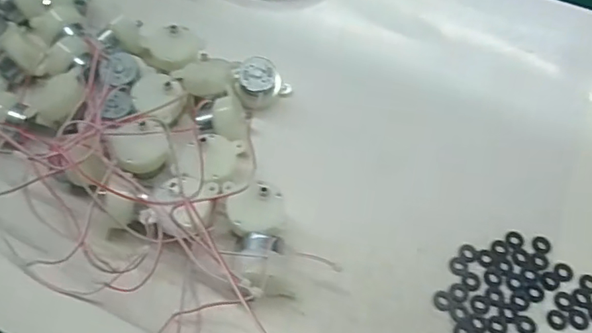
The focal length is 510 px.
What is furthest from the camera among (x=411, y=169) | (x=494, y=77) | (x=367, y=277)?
(x=494, y=77)

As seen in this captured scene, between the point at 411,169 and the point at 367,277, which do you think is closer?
the point at 367,277

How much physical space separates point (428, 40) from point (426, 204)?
138 millimetres

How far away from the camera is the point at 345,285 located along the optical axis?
0.968ft

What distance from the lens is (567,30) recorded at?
394mm

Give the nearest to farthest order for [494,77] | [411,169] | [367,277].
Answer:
[367,277]
[411,169]
[494,77]

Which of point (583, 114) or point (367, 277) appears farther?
point (583, 114)

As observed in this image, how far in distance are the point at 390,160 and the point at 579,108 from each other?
5.49 inches

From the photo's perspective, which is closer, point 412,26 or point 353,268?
point 353,268

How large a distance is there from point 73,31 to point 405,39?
0.794 feet

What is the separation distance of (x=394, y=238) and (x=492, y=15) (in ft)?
0.677

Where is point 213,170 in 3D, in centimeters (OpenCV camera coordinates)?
(-4.8, 0.2, 29.7)

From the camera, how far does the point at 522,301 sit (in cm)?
29.2

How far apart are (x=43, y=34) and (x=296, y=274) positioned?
0.236 meters

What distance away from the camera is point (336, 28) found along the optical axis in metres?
0.385

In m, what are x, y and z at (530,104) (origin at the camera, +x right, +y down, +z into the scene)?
(0.164, -0.044, 0.367)

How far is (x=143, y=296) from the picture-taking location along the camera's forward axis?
281 millimetres

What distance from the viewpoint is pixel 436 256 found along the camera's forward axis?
304 mm

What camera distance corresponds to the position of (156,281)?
28.5cm

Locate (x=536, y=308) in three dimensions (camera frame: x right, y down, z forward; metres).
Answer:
(0.130, 0.077, 0.291)

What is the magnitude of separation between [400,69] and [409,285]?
0.160 meters

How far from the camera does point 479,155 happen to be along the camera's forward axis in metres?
0.344

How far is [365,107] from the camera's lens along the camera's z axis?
36.1 cm
